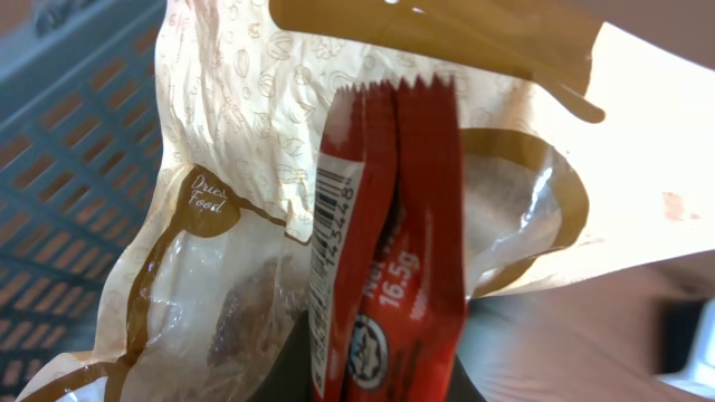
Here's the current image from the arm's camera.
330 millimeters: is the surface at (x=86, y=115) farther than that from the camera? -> no
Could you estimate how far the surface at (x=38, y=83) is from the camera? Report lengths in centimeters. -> 19.4
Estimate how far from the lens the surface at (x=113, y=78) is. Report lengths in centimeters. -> 23.3
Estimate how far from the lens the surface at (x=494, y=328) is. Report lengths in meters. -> 0.480
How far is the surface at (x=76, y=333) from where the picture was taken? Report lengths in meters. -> 0.340
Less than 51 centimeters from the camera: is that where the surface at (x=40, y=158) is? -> yes
